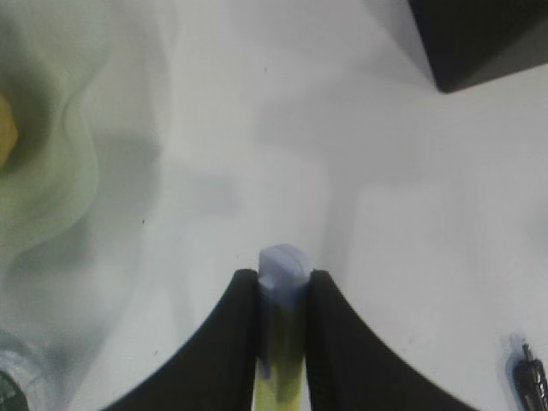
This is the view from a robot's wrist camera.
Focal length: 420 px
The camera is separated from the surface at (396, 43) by 9.5 inches.
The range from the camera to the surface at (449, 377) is 8.9 inches.
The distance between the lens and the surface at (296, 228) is 9.1 inches.
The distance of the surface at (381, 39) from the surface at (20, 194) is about 8.4 inches.
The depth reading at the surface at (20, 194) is 8.6 inches.
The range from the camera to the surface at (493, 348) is 9.0 inches.
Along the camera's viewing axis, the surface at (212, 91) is 9.3 inches out.
